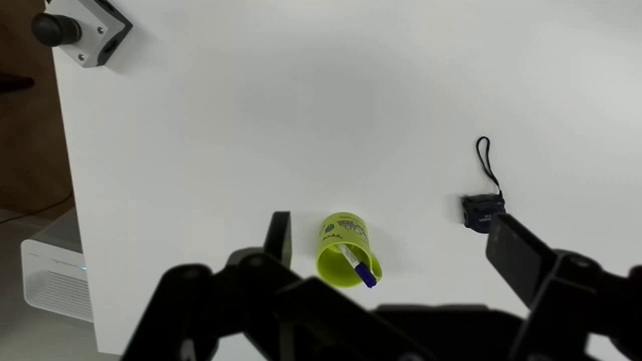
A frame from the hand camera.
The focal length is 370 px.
### How far back from the lens is the point at (x=378, y=288) in cm? Round it. Don't use digits.
sixty-nine centimetres

### What's the camera's distance to the black button @ (x=93, y=32) in cm? Round it. Don't use digits.
forty-nine centimetres

### Need to know how much deeper the point at (x=227, y=243) is than the point at (x=593, y=57). Answer in cm. Round it. Don't use digits.
fifteen centimetres

